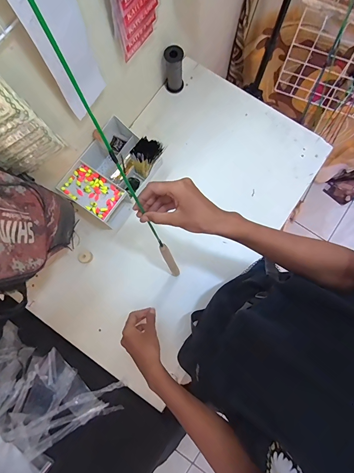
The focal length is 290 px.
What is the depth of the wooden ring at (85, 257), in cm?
75.1
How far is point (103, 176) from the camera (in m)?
0.69
